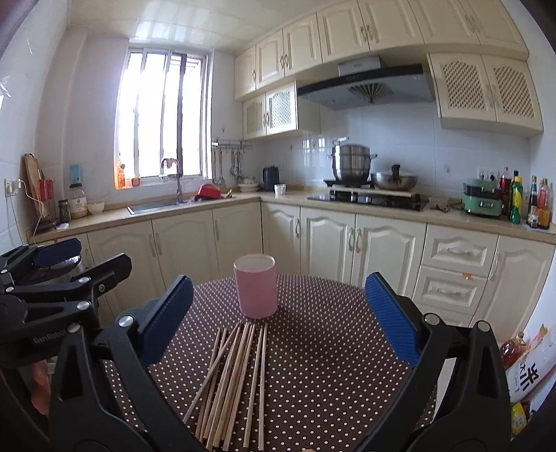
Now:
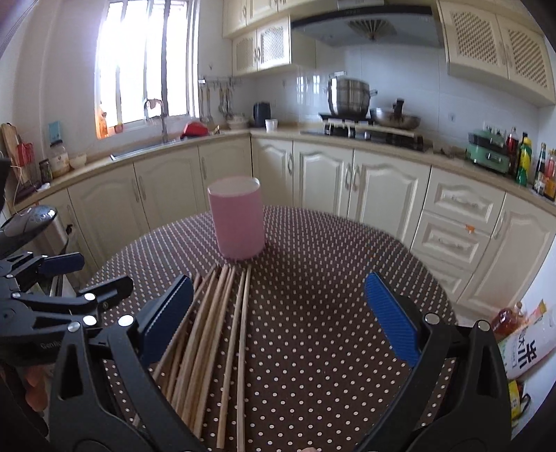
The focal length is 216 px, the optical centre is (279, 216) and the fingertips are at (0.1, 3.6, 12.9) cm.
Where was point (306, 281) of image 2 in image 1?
[311, 335]
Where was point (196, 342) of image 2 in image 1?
[228, 376]
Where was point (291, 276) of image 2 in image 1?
[299, 331]
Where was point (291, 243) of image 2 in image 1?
[299, 306]
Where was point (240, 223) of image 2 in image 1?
[259, 291]
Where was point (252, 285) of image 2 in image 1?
[268, 337]
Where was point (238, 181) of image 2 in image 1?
[257, 259]
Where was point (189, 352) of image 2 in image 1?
[222, 383]
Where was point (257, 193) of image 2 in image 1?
[273, 269]
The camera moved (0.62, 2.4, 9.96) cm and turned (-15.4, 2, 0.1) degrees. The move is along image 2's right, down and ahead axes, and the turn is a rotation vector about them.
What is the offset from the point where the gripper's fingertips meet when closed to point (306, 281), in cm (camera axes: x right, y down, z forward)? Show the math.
Same point in image 1: (311, 335)
Lens distortion: too large to triangulate
Estimated depth ~ 30.0 cm
Right of the camera ~ 3.9 cm
Down from the camera ~ 9.3 cm
From the fingertips = (right, down, depth) - fingertips = (3.9, 9.3, 30.0) - (0.1, 3.6, 12.9) = (3.8, 5.7, 17.1) cm
Between the fingers? no
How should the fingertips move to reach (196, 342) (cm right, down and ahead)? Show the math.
Same point in image 1: (228, 376)
Lens distortion: too large to triangulate
Estimated depth ~ 18.7 cm
Right of the camera ~ -8.8 cm
Down from the camera ~ 13.2 cm
From the fingertips = (right, down, depth) - fingertips = (-8.8, 13.2, 18.7) - (0.1, 3.6, 12.9) = (-8.9, 9.6, 5.8) cm
Between the fingers? no
